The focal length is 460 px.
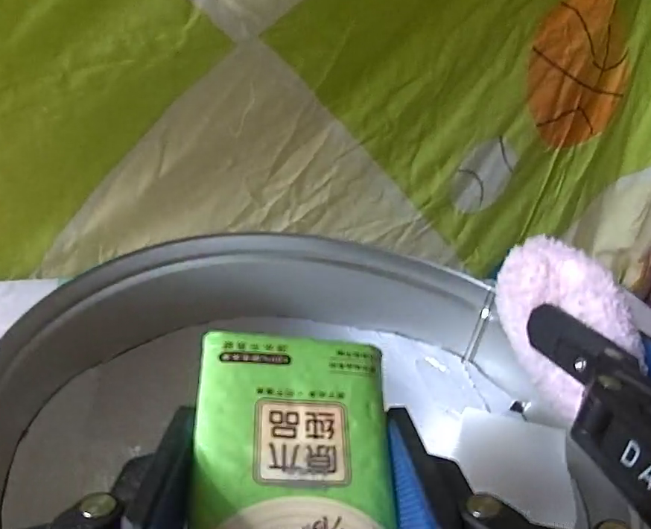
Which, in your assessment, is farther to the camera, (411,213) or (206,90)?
(411,213)

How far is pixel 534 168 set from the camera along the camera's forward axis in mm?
380

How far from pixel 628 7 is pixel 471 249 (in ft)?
0.997

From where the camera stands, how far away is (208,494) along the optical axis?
0.289 feet

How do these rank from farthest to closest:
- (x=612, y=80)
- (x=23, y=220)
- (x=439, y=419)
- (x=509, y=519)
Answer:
(x=612, y=80), (x=23, y=220), (x=439, y=419), (x=509, y=519)

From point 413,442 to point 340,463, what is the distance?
1.8 centimetres

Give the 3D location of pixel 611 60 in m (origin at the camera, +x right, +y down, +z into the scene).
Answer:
(0.277, -0.201, 0.343)

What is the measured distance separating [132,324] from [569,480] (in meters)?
0.233

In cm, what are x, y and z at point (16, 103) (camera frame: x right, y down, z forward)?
(-17.8, -10.0, 21.1)

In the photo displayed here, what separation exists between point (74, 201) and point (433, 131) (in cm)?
26.9

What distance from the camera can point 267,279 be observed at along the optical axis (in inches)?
10.73

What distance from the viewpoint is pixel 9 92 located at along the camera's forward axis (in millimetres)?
205

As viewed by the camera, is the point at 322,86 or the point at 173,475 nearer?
the point at 173,475

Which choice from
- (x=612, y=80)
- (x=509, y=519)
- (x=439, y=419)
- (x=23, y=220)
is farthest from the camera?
(x=612, y=80)

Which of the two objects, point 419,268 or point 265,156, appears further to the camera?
point 265,156

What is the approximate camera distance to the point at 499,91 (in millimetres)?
336

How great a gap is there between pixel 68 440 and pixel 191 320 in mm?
109

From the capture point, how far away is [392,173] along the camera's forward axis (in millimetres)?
349

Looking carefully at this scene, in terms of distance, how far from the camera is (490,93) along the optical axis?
33.5 cm

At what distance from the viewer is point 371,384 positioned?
11.5 cm

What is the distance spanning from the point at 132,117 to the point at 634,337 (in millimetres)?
286

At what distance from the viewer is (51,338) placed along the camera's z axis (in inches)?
6.76

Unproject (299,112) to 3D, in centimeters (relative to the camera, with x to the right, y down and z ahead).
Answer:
(-1.6, -10.5, 30.2)
